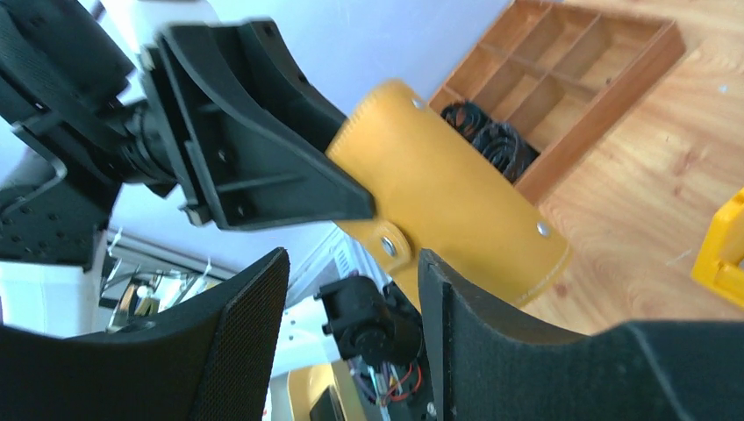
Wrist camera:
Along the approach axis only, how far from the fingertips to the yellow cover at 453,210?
0.014 metres
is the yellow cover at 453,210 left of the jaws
nope
